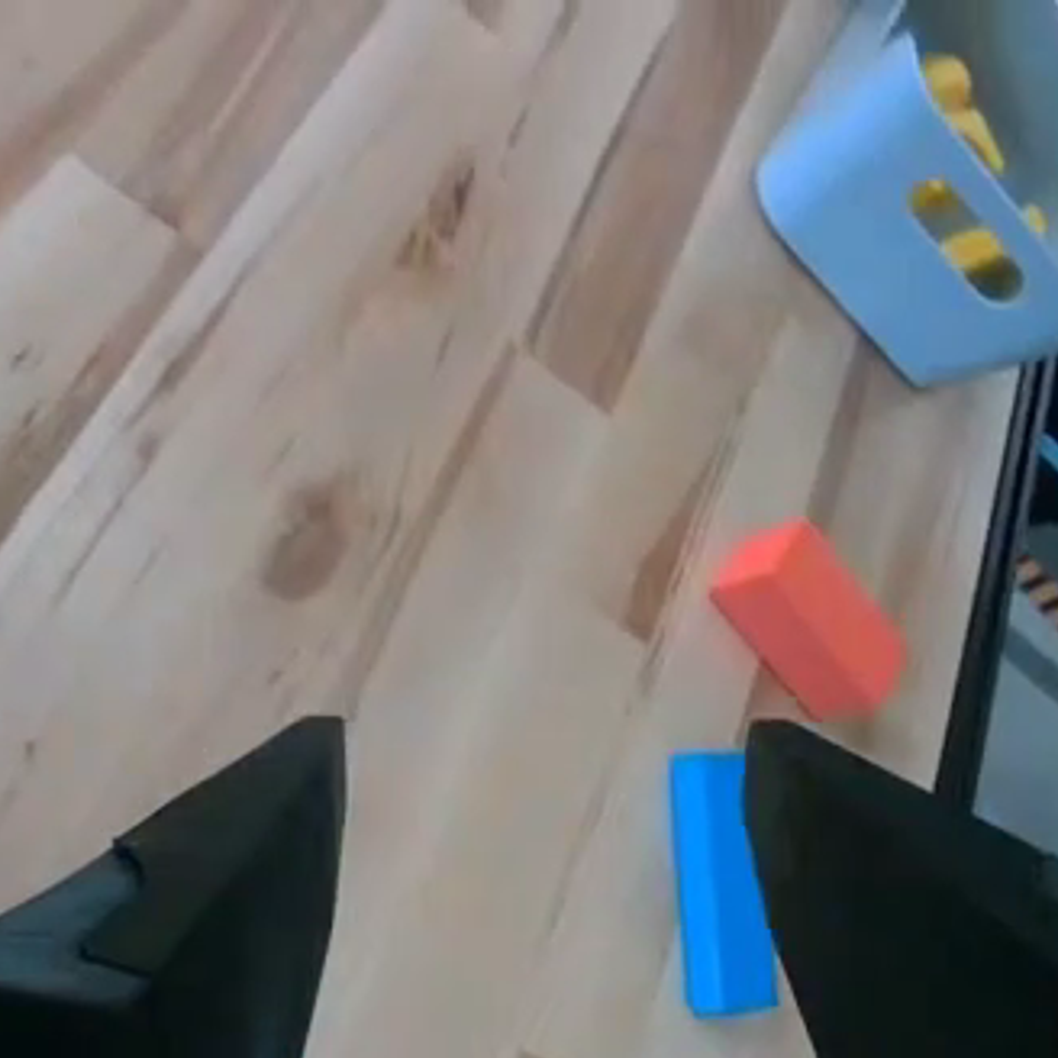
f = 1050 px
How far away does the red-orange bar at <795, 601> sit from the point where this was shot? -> 33.2 cm
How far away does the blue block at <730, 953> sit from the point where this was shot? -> 30.7 cm
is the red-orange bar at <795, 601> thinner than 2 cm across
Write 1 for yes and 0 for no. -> 0
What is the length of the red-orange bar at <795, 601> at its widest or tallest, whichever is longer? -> 6.8 cm
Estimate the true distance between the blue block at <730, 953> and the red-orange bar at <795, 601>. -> 11.0 cm
